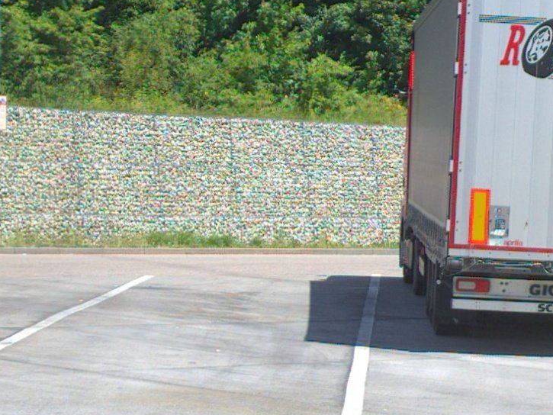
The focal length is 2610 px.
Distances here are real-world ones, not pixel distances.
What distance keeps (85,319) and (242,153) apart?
78.4ft

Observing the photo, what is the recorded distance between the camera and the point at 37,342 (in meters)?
25.8

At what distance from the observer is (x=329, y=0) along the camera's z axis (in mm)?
60268

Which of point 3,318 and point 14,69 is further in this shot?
point 14,69

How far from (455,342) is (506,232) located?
1936mm

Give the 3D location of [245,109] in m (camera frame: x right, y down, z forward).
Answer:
(-0.64, -2.06, 55.59)

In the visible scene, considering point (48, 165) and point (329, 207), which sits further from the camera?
point (329, 207)

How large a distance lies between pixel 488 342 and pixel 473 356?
218 centimetres

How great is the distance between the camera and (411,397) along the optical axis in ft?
71.1

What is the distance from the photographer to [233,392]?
21654mm

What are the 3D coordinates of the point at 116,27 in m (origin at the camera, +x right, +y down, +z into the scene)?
(-3.30, -3.68, 54.11)

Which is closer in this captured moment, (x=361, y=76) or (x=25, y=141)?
(x=25, y=141)

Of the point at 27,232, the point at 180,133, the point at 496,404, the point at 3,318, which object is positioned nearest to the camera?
the point at 496,404

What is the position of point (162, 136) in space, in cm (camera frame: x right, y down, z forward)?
(-226, -140, 5181)

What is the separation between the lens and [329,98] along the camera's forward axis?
58.3 metres

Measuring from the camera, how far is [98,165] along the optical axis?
166 feet

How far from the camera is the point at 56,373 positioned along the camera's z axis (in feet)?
73.8

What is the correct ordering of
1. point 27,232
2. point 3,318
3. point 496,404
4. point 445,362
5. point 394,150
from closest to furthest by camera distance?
point 496,404, point 445,362, point 3,318, point 27,232, point 394,150

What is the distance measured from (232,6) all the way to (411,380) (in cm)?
3433

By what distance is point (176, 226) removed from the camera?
169ft

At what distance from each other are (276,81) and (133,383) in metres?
35.2

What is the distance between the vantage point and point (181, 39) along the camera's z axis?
2172 inches

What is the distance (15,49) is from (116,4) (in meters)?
8.21
